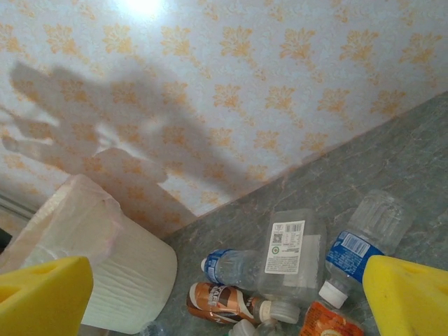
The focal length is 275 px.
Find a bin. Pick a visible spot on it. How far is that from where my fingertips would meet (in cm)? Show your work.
Where the fingertips would meet: pixel (227, 268), depth ≈ 9.3 cm
Bin: pixel (105, 280), depth ≈ 51.8 cm
Ahead = object depth − fingertip depth = 51.8 − 9.3 = 42.5 cm
Right of the fingertips ≈ -23.2 cm
Down from the fingertips ≈ 18.3 cm
Straight-line distance = √(ahead² + right² + down²) = √(42.5² + (-23.2)² + 18.3²) = 51.8 cm
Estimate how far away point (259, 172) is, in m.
0.614
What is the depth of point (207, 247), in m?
0.629
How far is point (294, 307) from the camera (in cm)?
37.9
